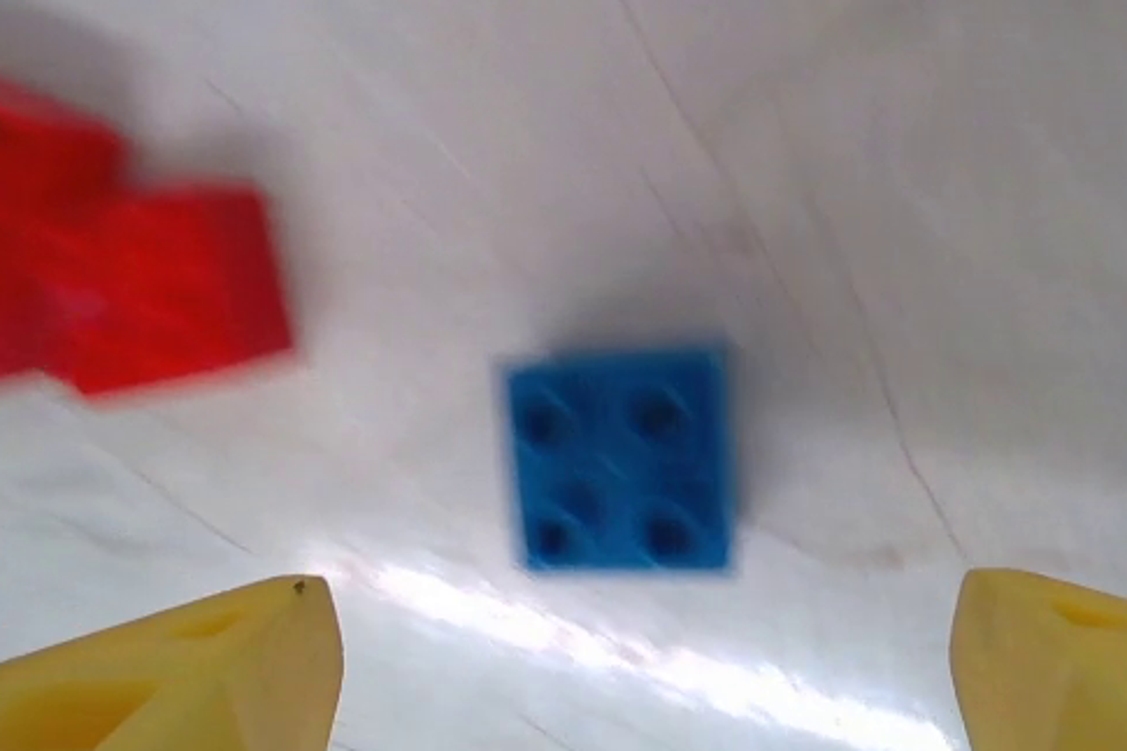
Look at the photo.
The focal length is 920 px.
### To push the blue lego at (619,459) toward the red legos, which side of the blue lego at (619,459) does my hand go on, left or right, from the camera's view?
right

### If tape were laid horizontally from the left edge of the picture, which would it reach using less tape, the blue lego at (619,459) or the red legos?
the red legos

### If you spun the picture half a turn, which of the blue lego at (619,459) or the red legos would sit lower in the frame?
the red legos

